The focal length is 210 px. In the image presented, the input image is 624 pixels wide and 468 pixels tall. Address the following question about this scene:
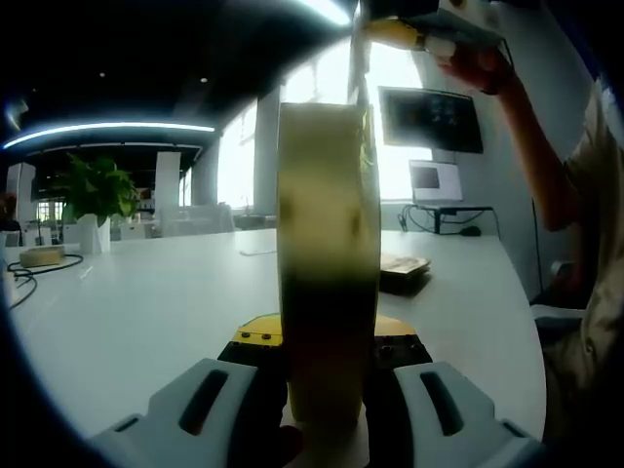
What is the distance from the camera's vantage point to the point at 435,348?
0.439 feet

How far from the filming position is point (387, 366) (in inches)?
2.45

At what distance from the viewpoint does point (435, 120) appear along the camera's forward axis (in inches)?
35.10

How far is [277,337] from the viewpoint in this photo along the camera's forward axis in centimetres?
8.2

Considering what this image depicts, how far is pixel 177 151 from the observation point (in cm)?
423.8

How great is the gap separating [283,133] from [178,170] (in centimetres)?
559.4

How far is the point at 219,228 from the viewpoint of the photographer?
3.574 ft

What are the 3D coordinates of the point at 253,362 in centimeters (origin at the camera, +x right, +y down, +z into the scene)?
(-2.5, 5.2, 6.5)

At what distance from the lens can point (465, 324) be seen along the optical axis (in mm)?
157

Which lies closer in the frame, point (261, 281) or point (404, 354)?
point (404, 354)

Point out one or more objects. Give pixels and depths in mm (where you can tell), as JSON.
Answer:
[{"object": "box", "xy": [329, 263], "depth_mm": 69}, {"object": "thin mask", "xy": [359, 54]}, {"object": "bench", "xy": [146, 292], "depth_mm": 223}]

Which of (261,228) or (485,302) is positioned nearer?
(485,302)

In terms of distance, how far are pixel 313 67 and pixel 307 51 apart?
1.082 feet

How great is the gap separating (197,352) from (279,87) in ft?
10.724

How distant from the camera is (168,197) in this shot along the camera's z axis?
3992 millimetres

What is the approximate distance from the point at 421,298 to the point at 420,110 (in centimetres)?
108.4

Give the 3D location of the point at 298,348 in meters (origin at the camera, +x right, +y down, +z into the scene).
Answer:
(-0.008, 0.047, 0.071)

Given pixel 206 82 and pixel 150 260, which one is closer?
pixel 150 260
